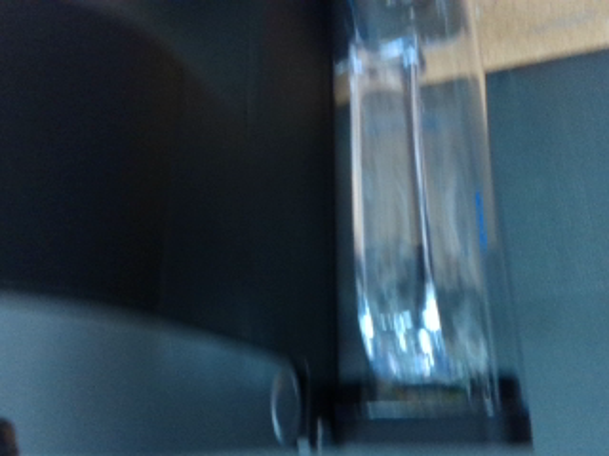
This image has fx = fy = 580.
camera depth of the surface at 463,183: 24.2 cm
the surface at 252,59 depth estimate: 21.5 cm
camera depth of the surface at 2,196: 11.5 cm
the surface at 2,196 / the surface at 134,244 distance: 3.0 cm
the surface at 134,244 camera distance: 13.5 cm
